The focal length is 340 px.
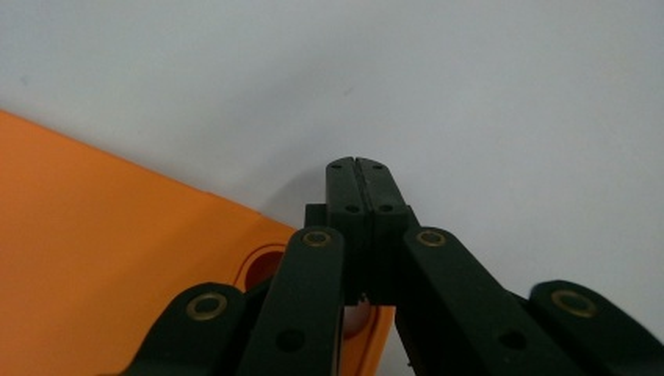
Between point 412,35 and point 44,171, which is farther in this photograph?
point 412,35

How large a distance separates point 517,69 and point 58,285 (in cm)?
16.8

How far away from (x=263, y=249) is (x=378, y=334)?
0.123 feet

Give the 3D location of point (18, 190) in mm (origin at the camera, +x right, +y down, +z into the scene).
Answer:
(-88, 1, 94)

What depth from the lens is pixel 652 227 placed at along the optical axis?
0.123m

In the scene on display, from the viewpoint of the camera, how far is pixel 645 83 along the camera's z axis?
0.445 feet

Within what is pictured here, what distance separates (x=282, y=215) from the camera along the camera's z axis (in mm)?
114

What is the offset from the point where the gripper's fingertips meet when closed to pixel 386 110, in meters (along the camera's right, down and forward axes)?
(0.010, -0.030, 0.013)

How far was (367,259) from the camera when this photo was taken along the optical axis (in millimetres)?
78

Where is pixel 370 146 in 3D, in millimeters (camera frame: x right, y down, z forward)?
(14, -15, 121)

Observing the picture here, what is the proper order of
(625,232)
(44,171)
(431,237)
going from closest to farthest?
(431,237), (44,171), (625,232)

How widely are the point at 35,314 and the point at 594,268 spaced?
172 mm

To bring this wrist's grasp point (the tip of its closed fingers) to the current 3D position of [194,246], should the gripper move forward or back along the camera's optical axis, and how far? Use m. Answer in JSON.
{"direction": "back", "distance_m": 0.018}

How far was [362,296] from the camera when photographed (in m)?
0.081

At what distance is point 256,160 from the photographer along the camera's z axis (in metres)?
0.117

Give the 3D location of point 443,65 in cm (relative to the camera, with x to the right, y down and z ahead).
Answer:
(4.3, -4.7, 13.1)

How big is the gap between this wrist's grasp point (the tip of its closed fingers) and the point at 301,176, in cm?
2.2

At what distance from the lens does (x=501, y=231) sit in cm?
11.8

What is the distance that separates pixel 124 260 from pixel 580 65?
6.94 inches

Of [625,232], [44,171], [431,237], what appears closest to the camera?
[431,237]

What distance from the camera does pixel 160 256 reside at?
0.093 m

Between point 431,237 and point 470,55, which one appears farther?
point 470,55

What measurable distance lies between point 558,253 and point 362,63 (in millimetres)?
98

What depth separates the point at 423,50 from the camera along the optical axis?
0.131 metres

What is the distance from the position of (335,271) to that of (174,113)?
0.295 feet

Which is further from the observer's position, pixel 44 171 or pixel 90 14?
pixel 90 14

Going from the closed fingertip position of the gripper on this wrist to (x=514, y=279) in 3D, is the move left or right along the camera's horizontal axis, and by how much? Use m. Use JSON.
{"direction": "right", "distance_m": 0.052}
